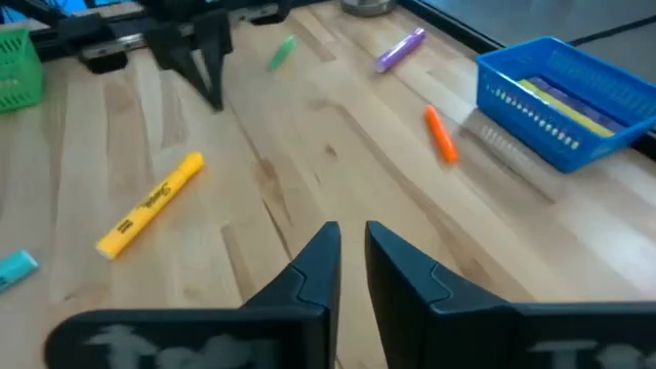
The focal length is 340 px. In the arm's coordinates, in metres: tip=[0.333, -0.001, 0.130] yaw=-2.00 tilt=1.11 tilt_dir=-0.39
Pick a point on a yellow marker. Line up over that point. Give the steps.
Yellow marker: pixel (115, 241)
Where the gripper would land: (359, 363)
Offset right in the picture ≈ -0.190 m
Offset up in the picture ≈ 0.084 m
Picture right, in the arm's axes = (cos(yaw), sin(yaw)) = (cos(-2.00), sin(-2.00)) = (-0.416, -0.909)
Picture up, in the arm's axes = (-sin(yaw), cos(yaw)) = (0.909, -0.416)
Move = offset right · picture right + offset up · picture up = -0.190 · (-0.416, -0.909) + 0.084 · (0.909, -0.416) = (0.155, 0.138) m
Goal = tip + move = (0.333, -0.001) + (0.155, 0.138) = (0.488, 0.137) m
Distance to move = √(0.155² + 0.138²) = 0.208 m
Already lined up (within 0.02 m)? 0.208 ≥ 0.02, so no
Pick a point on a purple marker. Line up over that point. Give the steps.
Purple marker: pixel (395, 54)
Where the gripper would land: (359, 363)
Offset right in the picture ≈ 0.071 m
Offset up in the picture ≈ 0.372 m
Picture right, in the arm's axes = (cos(yaw), sin(yaw)) = (cos(-2.00), sin(-2.00)) = (-0.416, -0.909)
Picture up, in the arm's axes = (-sin(yaw), cos(yaw)) = (0.909, -0.416)
Move = offset right · picture right + offset up · picture up = 0.071 · (-0.416, -0.909) + 0.372 · (0.909, -0.416) = (0.309, -0.219) m
Goal = tip + move = (0.333, -0.001) + (0.309, -0.219) = (0.642, -0.220) m
Distance to move = √(0.309² + (-0.219)²) = 0.379 m
Already lined up (within 0.02 m)? 0.379 ≥ 0.02, so no
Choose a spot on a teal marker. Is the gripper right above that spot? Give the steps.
Teal marker: pixel (18, 264)
Where the gripper would land: (359, 363)
Offset right in the picture ≈ -0.257 m
Offset up in the picture ≈ 0.065 m
Picture right, in the arm's axes = (cos(yaw), sin(yaw)) = (cos(-2.00), sin(-2.00)) = (-0.416, -0.909)
Picture up, in the arm's axes = (-sin(yaw), cos(yaw)) = (0.909, -0.416)
Move = offset right · picture right + offset up · picture up = -0.257 · (-0.416, -0.909) + 0.065 · (0.909, -0.416) = (0.166, 0.207) m
Goal = tip + move = (0.333, -0.001) + (0.166, 0.207) = (0.499, 0.206) m
Distance to move = √(0.166² + 0.207²) = 0.265 m
Lined up (within 0.02 m)? 0.265 ≥ 0.02, so no
